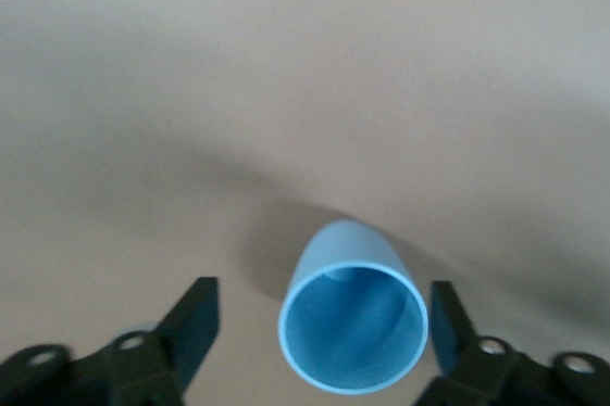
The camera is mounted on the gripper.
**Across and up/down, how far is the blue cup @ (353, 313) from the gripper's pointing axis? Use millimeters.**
right: 12 mm / down: 63 mm

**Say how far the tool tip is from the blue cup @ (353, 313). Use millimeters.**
140 mm

